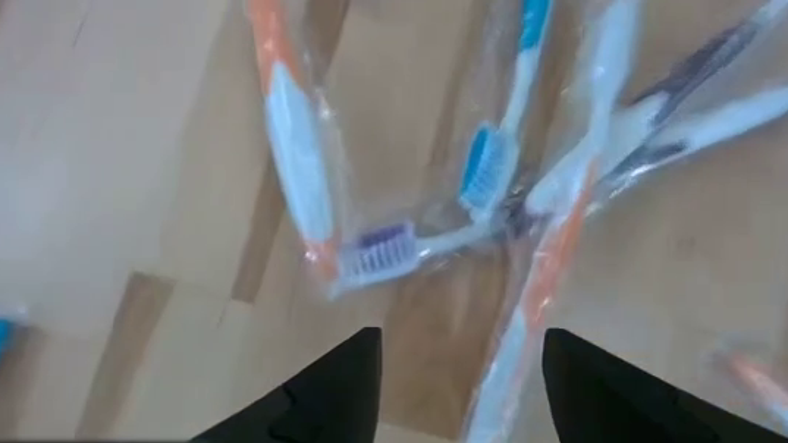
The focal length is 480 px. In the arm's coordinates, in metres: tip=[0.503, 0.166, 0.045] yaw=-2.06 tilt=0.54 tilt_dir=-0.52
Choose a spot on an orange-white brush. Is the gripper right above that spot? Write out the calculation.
Orange-white brush: at (527, 317)
Where the gripper would land: (447, 348)
Error right in the picture ≈ 0.024 m
Error up in the picture ≈ 0.010 m
Picture right, in the arm's axes = (cos(yaw), sin(yaw)) = (cos(-2.06), sin(-2.06)) = (-0.470, -0.883)
Picture up, in the arm's axes = (-sin(yaw), cos(yaw)) = (0.883, -0.470)
Move = error right × picture right + error up × picture up = 0.024 × (-0.470, -0.883) + 0.010 × (0.883, -0.470) = (-0.002, -0.026) m
Goal = tip + move = (0.503, 0.166) + (-0.002, -0.026) = (0.501, 0.140) m
Length of the move = √((-0.002)² + (-0.026)²) = 0.026 m
Lined up (within 0.02 m)? 0.026 ≥ 0.02, so no
